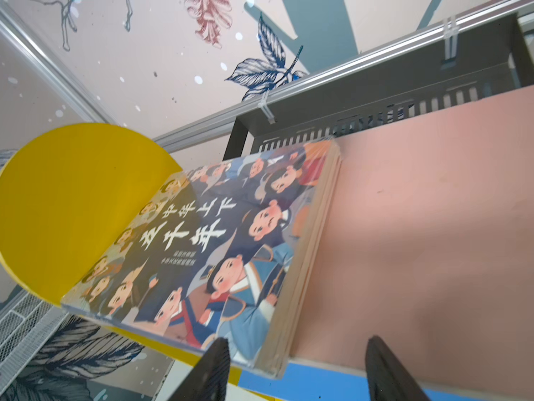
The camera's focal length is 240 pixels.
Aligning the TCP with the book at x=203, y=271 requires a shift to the left.
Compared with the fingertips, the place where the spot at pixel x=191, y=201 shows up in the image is higher.
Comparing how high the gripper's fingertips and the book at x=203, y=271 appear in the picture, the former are lower.
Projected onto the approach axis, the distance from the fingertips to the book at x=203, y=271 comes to 2.7 inches.
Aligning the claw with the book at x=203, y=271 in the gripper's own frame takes 2.5 inches to the left and 0.9 inches down.
